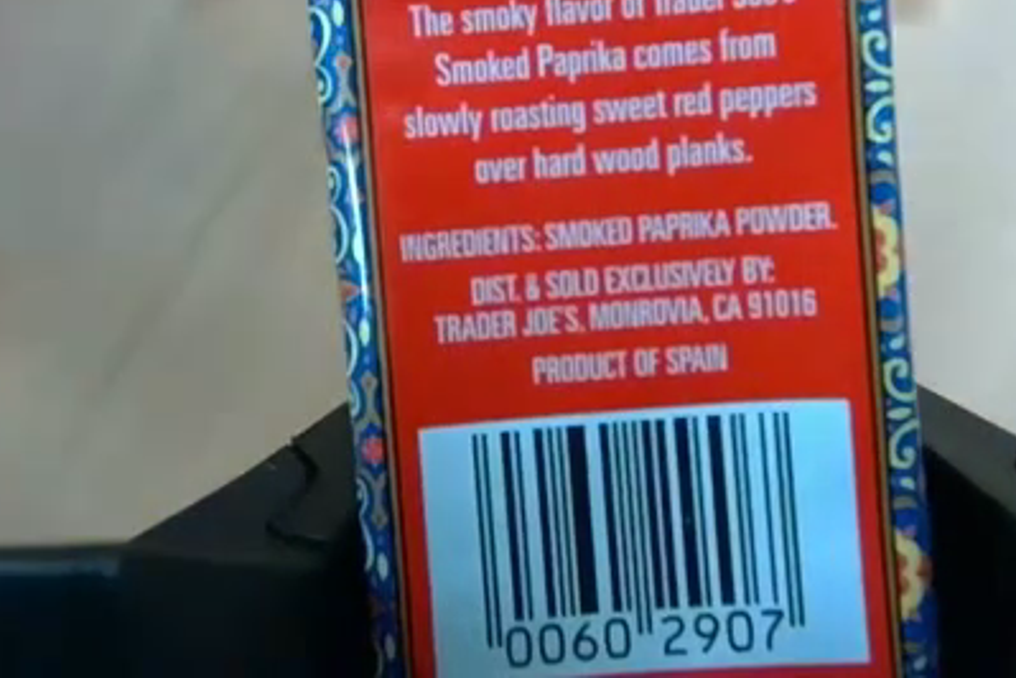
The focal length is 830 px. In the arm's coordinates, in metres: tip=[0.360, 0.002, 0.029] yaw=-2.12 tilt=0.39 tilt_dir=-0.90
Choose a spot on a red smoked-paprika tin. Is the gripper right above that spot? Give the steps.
Red smoked-paprika tin: pixel (612, 271)
Where the gripper would land: (633, 371)
Error right in the image ≈ -0.013 m
Error up in the image ≈ 0.015 m
Image right, in the arm's axes = (cos(yaw), sin(yaw)) = (cos(-2.12), sin(-2.12)) = (-0.522, -0.853)
Image up, in the arm's axes = (-sin(yaw), cos(yaw)) = (0.853, -0.522)
Move = error right * image right + error up * image up = -0.013 * (-0.522, -0.853) + 0.015 * (0.853, -0.522) = (0.020, 0.003) m
Target = tip + move = (0.360, 0.002) + (0.020, 0.003) = (0.380, 0.005) m
Length of the move = sqrt(0.020^2 + 0.003^2) = 0.02022 m
Lined up (within 0.02 m)? 0.02022 >= 0.02, so no
